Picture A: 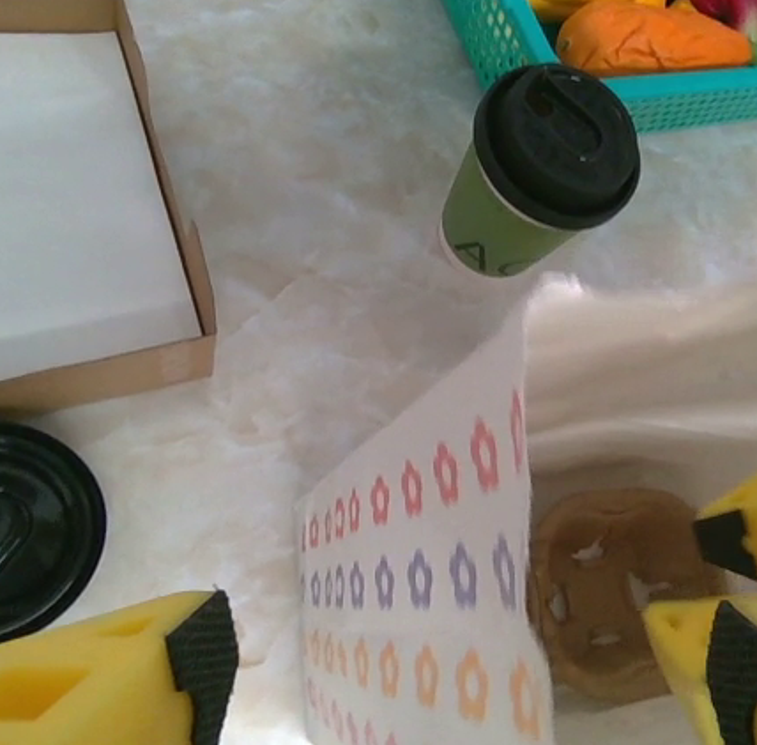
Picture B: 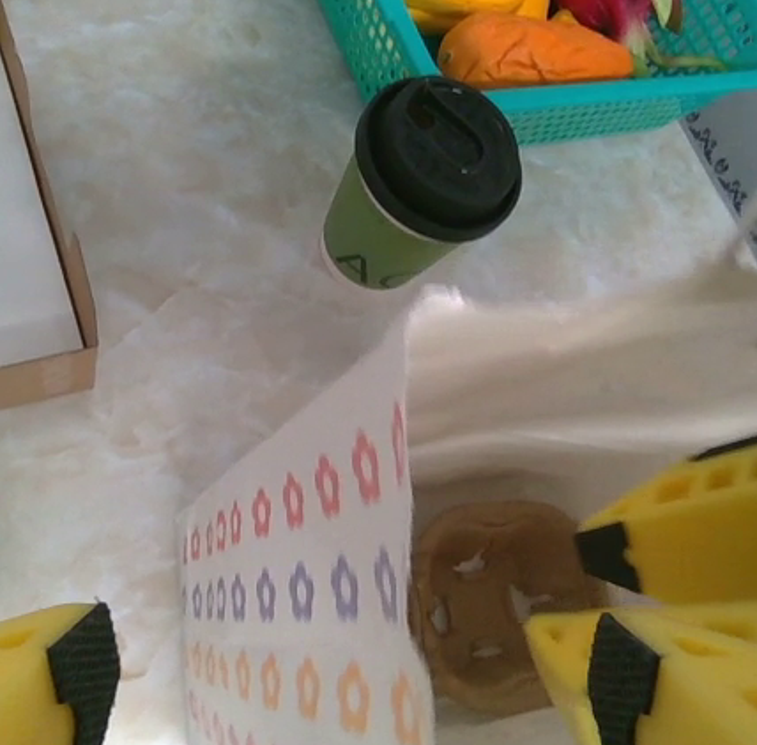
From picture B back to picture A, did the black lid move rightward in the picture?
yes
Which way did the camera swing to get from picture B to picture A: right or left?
left
